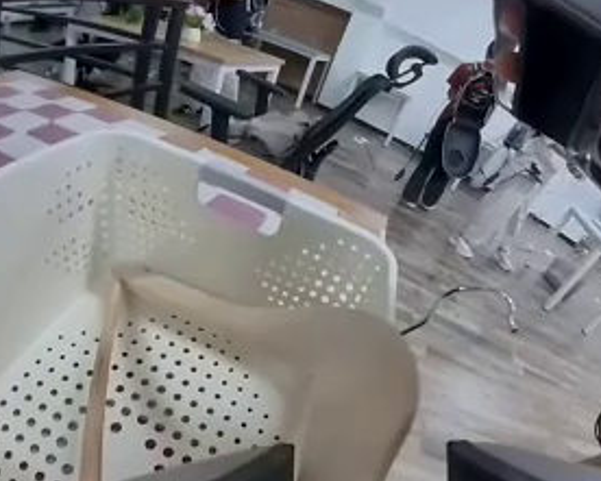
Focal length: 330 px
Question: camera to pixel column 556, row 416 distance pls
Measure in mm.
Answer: 1234 millimetres

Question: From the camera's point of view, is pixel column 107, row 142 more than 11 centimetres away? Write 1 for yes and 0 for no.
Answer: 1

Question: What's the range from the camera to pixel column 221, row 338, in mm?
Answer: 301 millimetres

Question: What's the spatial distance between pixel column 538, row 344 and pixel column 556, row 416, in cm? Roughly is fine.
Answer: 57 centimetres

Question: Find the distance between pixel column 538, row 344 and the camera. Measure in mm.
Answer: 1694 millimetres

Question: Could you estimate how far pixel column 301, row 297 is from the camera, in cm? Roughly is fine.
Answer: 28 centimetres

